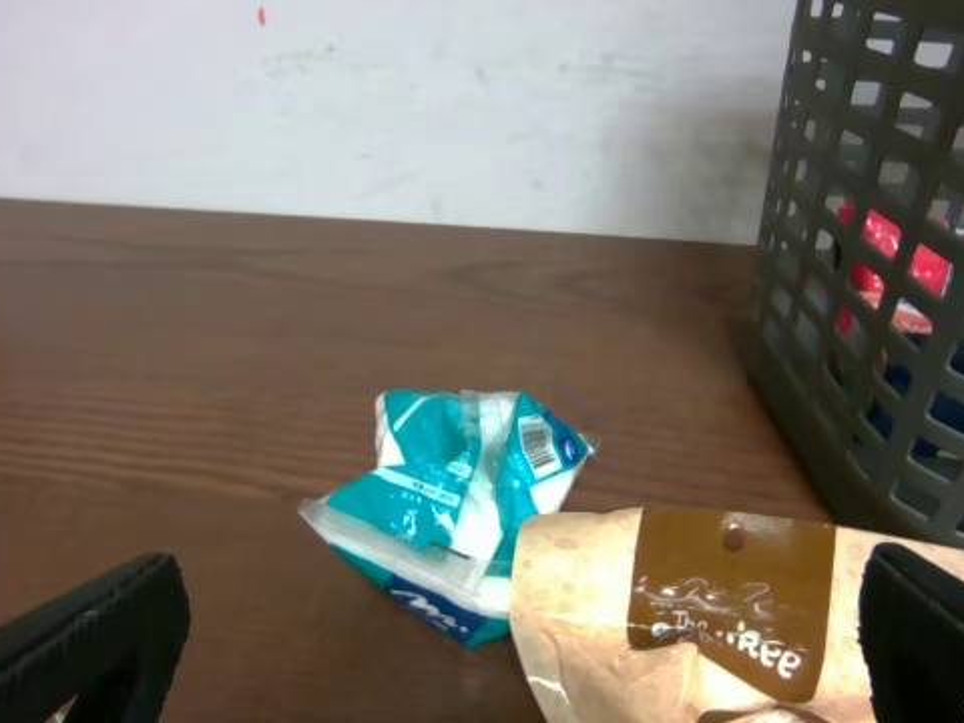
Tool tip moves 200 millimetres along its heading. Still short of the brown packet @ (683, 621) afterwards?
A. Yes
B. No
B
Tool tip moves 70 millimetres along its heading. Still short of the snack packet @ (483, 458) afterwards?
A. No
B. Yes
B
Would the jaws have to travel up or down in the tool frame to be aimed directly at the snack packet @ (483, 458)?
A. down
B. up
A
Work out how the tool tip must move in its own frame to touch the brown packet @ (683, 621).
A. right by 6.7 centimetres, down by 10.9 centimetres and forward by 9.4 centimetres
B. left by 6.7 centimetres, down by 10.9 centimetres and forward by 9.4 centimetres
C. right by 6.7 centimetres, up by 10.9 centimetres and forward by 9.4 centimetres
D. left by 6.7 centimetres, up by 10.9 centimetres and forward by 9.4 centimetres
A
